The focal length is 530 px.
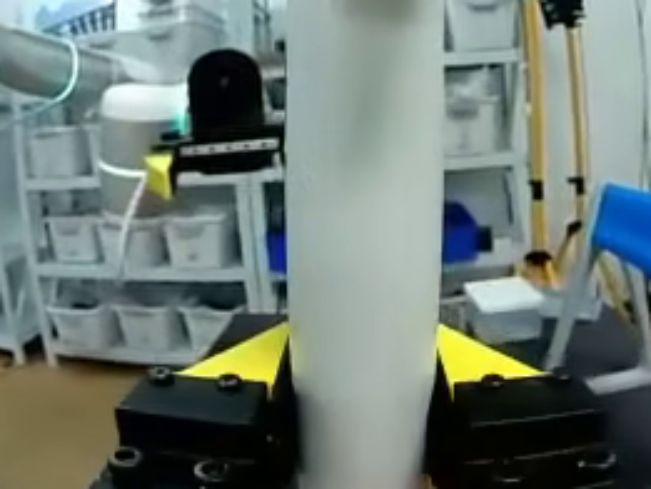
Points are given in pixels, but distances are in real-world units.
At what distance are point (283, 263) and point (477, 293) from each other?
135.4cm

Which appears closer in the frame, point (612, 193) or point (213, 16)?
point (612, 193)

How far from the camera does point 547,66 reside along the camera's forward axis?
2.351 meters

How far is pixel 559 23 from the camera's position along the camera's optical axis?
6.633 feet

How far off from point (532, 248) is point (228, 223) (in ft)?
4.185

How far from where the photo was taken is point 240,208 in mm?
2156

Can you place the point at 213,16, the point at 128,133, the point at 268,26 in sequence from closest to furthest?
the point at 128,133 → the point at 213,16 → the point at 268,26

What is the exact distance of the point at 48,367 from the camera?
2.435 meters

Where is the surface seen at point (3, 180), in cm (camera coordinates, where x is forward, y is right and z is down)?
(253.6, -180.0, -26.5)

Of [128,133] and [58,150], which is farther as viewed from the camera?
[58,150]

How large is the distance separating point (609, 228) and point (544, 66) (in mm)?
2199

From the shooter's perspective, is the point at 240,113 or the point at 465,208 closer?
the point at 240,113

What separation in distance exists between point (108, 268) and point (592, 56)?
2.621 metres

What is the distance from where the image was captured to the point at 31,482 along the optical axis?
151.6 cm

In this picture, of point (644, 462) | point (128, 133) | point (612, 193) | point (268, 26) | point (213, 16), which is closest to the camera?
point (644, 462)

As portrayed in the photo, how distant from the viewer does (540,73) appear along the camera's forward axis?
1.824 metres

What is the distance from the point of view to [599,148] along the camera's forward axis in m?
2.437

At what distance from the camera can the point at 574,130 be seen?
207.3cm

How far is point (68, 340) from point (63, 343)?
47 mm

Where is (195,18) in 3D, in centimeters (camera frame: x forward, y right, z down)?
(206.9, -57.5, -94.7)

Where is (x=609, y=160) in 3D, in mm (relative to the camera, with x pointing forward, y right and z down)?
(2444, 1482, -388)

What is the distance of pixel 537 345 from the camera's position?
0.747 metres

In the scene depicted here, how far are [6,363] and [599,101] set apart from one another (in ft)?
11.338
